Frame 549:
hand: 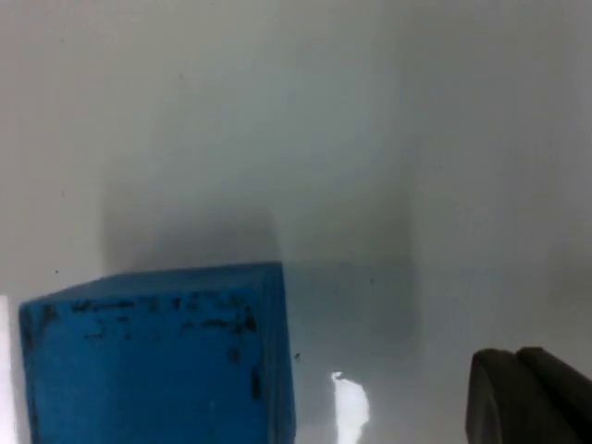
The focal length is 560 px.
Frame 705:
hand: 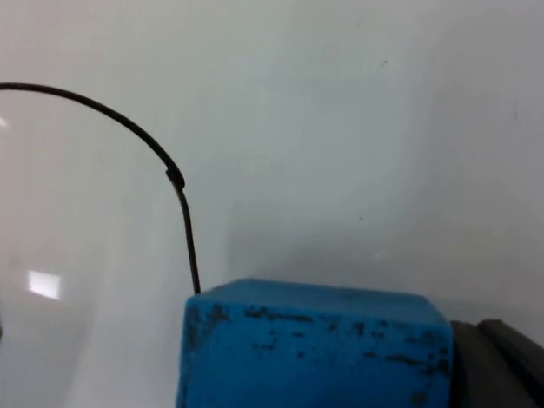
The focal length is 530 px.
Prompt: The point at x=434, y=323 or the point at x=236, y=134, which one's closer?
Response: the point at x=434, y=323

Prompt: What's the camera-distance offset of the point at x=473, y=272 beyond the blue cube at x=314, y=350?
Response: approx. 4.1 centimeters

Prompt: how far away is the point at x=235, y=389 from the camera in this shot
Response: approx. 10.0 centimeters

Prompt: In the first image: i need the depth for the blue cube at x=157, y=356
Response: approx. 11.1 centimeters

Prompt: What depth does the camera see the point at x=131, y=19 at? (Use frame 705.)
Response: approx. 16.2 centimeters

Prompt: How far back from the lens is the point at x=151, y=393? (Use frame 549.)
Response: approx. 11.1 centimeters

